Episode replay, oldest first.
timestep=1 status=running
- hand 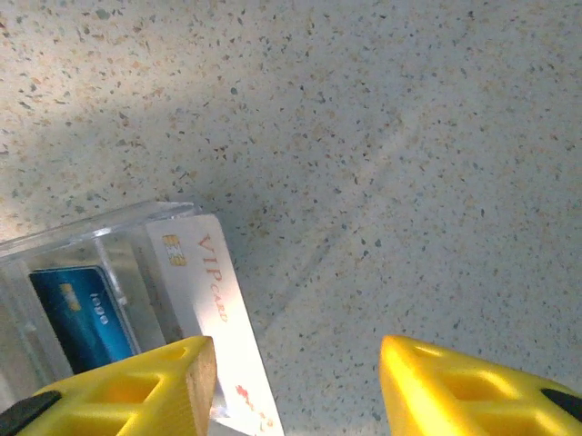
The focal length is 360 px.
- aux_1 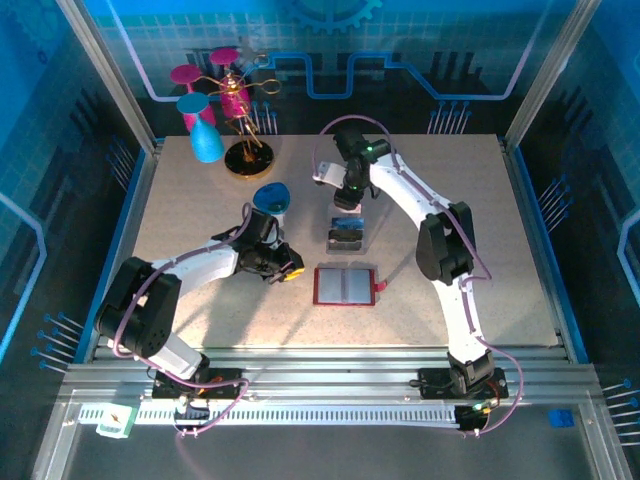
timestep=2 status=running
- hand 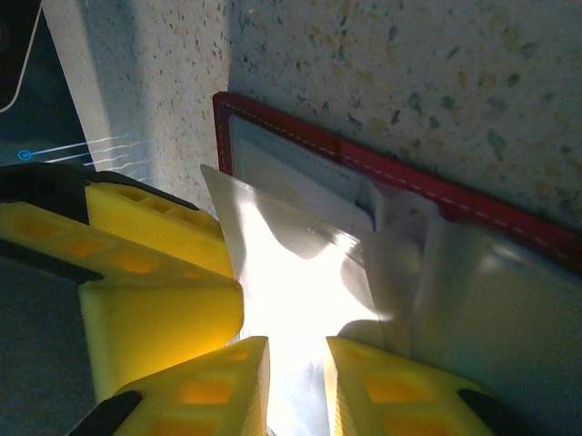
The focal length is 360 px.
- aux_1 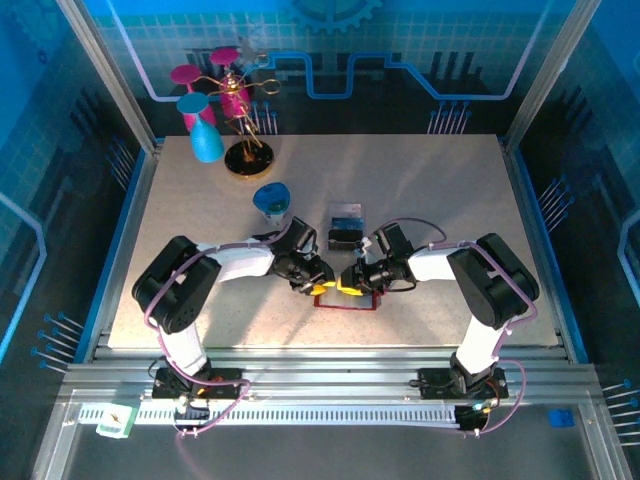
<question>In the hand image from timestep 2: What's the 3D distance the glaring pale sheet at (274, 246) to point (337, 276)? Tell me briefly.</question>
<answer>Looks like 0.027 meters.</answer>
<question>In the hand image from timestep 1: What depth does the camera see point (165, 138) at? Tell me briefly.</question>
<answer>Close to 0.165 meters.</answer>
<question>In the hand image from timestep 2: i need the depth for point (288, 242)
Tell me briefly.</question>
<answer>Depth: 0.099 meters.</answer>
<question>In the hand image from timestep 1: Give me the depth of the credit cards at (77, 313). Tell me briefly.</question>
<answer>It's 0.130 meters away.</answer>
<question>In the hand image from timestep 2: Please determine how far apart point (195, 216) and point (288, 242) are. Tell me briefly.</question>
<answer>Straight line: 0.047 meters.</answer>
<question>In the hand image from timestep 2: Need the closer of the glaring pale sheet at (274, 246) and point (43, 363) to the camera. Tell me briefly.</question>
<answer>The closer one is point (43, 363).</answer>
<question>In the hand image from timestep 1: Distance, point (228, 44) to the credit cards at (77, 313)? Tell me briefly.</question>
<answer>That's roughly 0.132 meters.</answer>
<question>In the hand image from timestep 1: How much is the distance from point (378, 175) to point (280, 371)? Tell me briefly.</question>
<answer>I'd say 0.121 meters.</answer>
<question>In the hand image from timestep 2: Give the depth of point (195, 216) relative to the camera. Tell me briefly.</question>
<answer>About 0.129 meters.</answer>
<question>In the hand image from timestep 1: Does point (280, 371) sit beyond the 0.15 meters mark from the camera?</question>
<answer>Yes.</answer>
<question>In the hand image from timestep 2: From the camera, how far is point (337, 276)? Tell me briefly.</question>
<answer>It's about 0.086 meters away.</answer>
